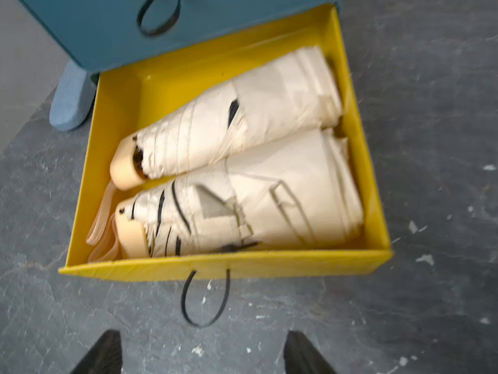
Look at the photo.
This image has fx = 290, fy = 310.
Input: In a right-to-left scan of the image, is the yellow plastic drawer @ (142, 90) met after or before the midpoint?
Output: after
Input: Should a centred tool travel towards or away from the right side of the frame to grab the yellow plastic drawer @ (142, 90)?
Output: away from
